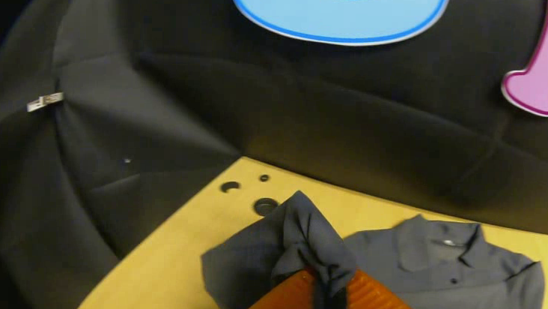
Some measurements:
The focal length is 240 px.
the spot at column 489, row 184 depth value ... 11.2 in
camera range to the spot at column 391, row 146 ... 13.3 in
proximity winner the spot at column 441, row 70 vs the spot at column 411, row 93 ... the spot at column 441, row 70
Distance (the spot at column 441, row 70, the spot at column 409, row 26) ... 2.9 in
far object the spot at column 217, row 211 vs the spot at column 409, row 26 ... the spot at column 217, row 211
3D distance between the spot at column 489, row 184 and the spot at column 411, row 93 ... 9.5 in
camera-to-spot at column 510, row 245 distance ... 11.3 in
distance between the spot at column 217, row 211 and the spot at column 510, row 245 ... 24.6 in
